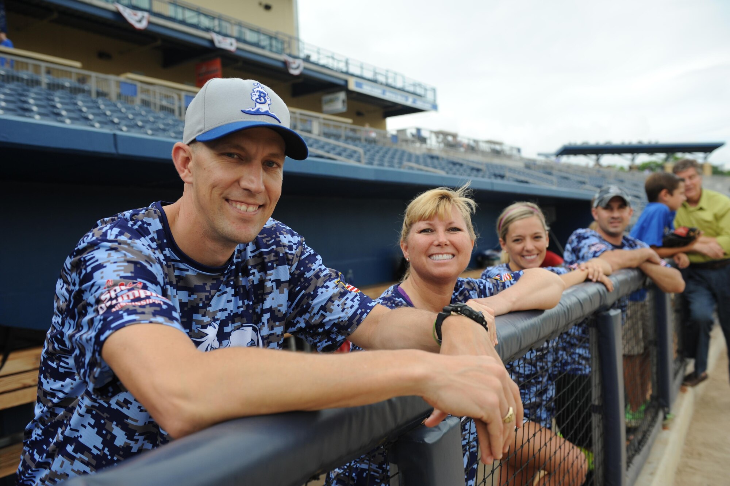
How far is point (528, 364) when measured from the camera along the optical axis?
231cm

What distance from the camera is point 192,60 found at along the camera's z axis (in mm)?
16266

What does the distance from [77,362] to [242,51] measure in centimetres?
1779

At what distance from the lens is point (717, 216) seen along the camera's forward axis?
4.23 meters

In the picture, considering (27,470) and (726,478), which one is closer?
(27,470)

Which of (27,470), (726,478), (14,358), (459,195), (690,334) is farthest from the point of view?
(690,334)

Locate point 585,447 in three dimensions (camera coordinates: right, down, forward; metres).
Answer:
(1.07, 0.99, 2.29)

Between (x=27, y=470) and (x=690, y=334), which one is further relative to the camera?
(x=690, y=334)

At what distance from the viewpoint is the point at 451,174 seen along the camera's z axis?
43.0ft

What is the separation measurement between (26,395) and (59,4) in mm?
12599

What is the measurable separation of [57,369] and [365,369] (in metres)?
0.91

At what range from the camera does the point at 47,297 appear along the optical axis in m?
5.48

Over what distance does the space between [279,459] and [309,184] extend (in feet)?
23.4

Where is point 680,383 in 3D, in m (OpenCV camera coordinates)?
(2.66, 1.19, 3.98)

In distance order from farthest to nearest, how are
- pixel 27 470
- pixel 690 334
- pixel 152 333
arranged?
1. pixel 690 334
2. pixel 27 470
3. pixel 152 333

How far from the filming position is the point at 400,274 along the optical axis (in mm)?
10500

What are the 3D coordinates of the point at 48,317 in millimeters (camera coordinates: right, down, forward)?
(-3708, 873, 5527)

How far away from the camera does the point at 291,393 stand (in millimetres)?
787

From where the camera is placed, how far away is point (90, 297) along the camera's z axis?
1.01 metres

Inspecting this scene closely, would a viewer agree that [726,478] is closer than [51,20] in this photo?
Yes

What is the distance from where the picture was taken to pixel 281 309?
158 centimetres

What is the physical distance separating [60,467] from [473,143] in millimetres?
21846

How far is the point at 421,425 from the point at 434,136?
63.6 ft
